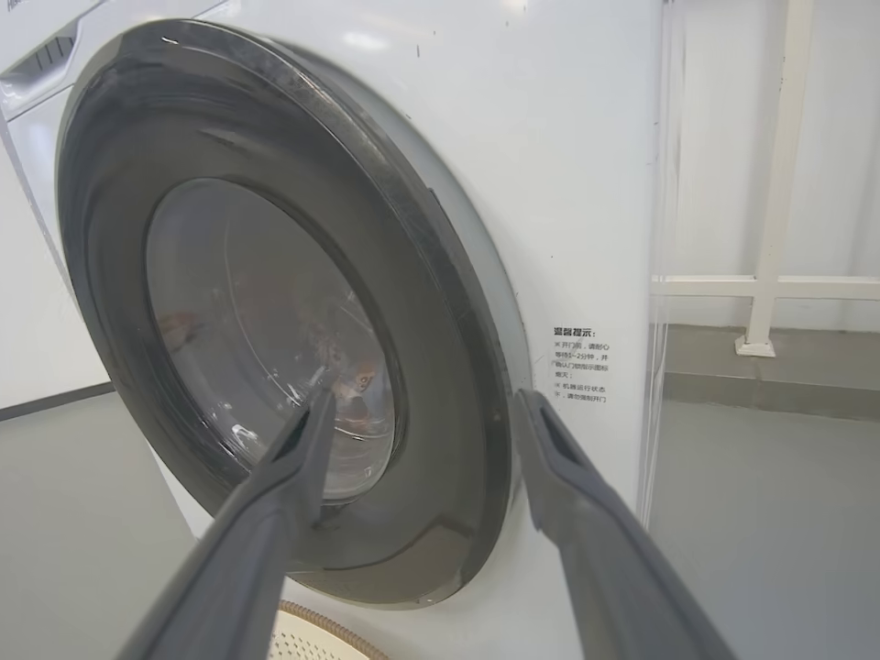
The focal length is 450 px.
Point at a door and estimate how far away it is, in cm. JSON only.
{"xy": [456, 366], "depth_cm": 22.4}
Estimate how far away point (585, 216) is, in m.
0.211
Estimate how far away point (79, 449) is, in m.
1.183
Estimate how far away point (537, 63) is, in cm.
19.3
